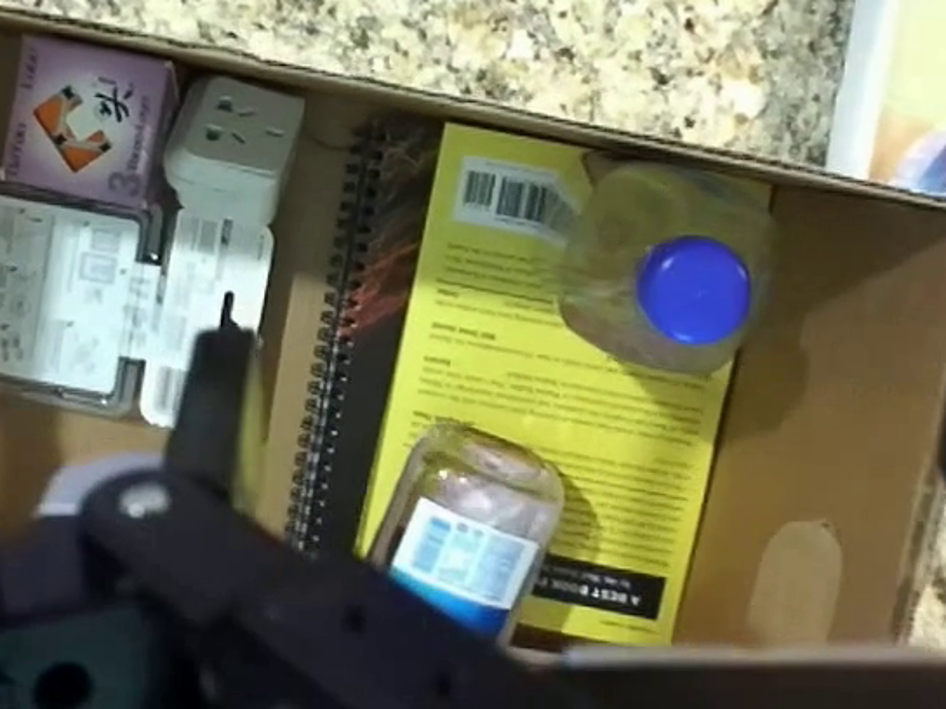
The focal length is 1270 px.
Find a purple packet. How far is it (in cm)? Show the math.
Position in the image: (93, 119)
Edges: (9, 110), (162, 141)
Apparent size = √((162 − 9)² + (141 − 110)²) = 156 px
True size ≈ 6.3 cm
Distance = focal length × true size ÷ apparent size = 1270 × 6.3 ÷ 156 = 51.3 cm
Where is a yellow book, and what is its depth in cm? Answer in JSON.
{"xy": [472, 327], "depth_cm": 54.1}
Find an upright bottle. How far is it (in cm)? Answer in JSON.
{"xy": [668, 265], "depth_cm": 35.2}
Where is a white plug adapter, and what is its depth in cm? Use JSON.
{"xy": [237, 155], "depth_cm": 52.4}
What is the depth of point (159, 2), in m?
0.576
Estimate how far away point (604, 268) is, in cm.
38.7
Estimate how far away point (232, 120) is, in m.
0.533
